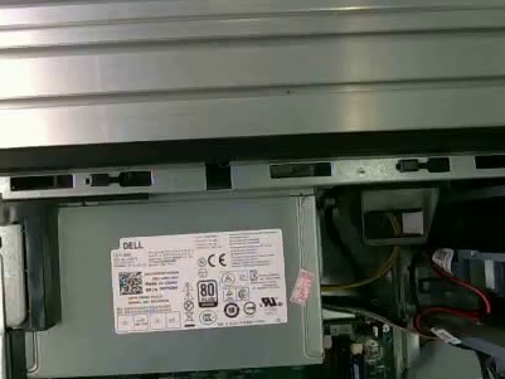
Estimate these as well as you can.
Okay, and how long is the white sticker @ (x=221, y=278)? Use centimeters. Roughly is fine. Format: JSON
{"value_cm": 8}

Measure the width of the white sticker @ (x=221, y=278) from the image. Use centimeters. Roughly is fine. Format: JSON
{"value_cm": 4}

How far does the camera sit from the white sticker @ (x=221, y=278)? Use centimeters. Roughly is fine. Format: JSON
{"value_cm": 22}

